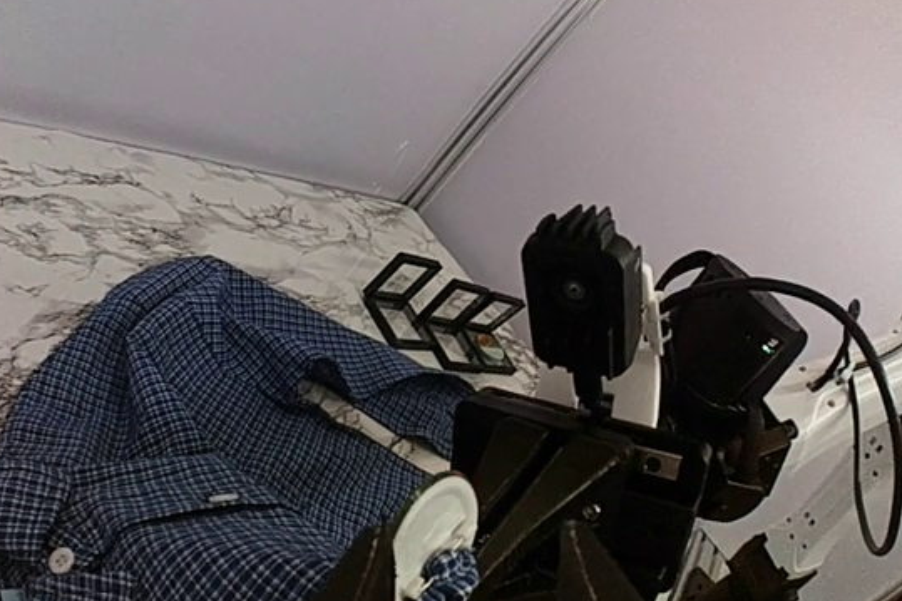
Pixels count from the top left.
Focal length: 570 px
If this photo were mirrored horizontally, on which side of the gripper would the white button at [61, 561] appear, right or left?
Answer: Right.
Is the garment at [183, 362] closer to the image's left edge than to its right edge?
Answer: Yes.
